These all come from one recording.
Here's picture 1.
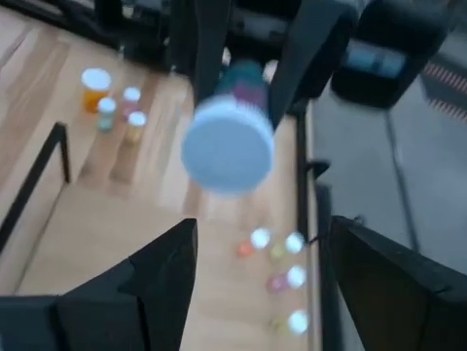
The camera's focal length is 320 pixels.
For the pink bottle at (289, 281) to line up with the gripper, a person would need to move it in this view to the left.
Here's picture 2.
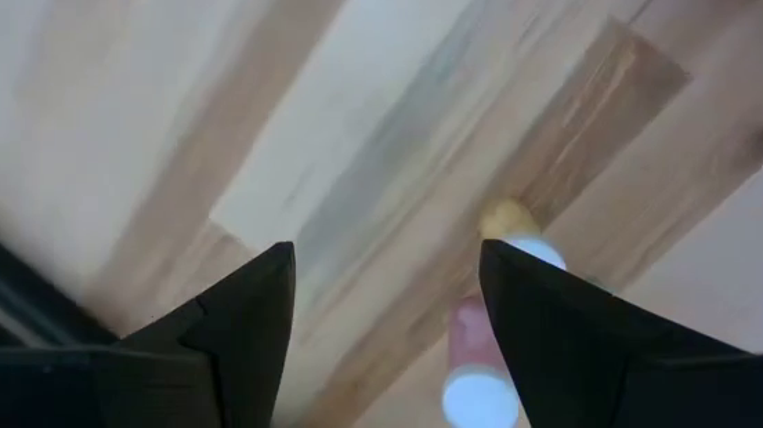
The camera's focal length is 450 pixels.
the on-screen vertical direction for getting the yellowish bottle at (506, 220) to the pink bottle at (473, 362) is down
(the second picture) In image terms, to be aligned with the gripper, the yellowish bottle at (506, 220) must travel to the left.
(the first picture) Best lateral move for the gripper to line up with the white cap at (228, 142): left.
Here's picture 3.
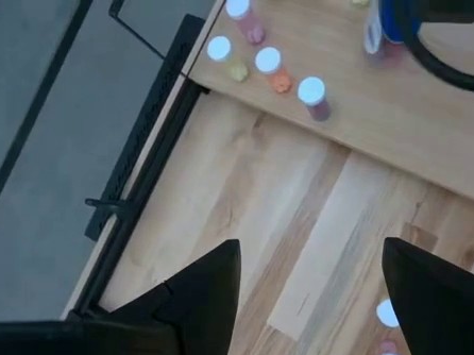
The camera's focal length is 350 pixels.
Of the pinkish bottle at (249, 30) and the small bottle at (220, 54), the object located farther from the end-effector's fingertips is the pinkish bottle.
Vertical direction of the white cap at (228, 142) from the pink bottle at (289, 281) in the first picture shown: up
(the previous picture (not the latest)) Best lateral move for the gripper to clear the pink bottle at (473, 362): left.
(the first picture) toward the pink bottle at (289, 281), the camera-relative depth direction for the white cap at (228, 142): farther
